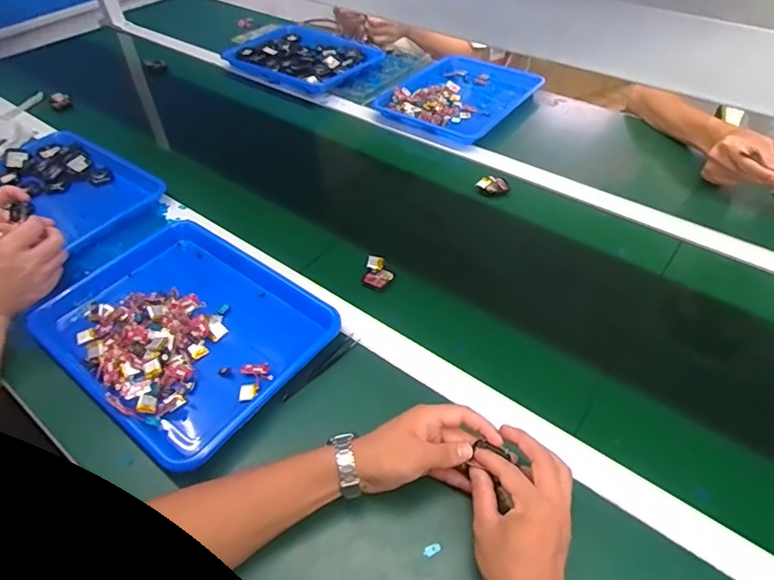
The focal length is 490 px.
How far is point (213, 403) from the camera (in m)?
0.601
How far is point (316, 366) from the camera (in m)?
0.578
